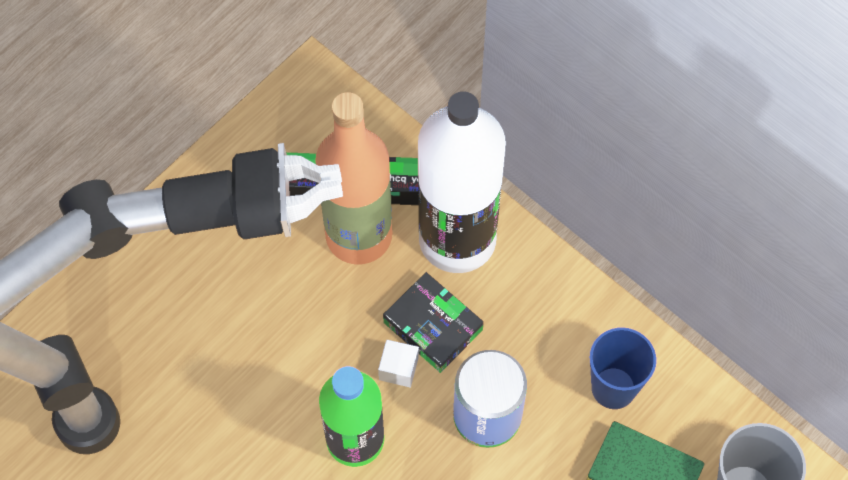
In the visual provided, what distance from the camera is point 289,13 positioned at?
9.758 feet

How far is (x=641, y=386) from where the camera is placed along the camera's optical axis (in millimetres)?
1719

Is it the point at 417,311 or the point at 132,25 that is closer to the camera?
the point at 417,311

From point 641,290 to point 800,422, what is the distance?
0.333m

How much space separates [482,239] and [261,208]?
1.117ft

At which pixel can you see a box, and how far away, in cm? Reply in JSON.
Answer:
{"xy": [433, 322], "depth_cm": 181.2}

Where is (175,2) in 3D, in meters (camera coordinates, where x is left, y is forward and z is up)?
(0.446, 2.984, 0.426)

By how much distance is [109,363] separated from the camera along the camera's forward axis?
182.4cm

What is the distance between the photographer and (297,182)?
73.74 inches

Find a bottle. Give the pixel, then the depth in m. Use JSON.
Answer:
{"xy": [459, 184], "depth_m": 1.661}

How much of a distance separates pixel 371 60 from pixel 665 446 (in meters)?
1.347

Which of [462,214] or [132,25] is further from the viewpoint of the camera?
[132,25]

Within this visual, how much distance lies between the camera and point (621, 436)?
1.751 meters

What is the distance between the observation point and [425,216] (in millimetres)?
1776

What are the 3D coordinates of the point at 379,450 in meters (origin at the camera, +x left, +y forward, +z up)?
(0.047, 1.772, -0.224)

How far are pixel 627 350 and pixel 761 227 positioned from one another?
600 millimetres

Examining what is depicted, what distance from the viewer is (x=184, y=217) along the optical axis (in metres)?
1.560

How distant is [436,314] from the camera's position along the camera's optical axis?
181.6cm

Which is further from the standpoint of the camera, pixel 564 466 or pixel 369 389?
pixel 564 466
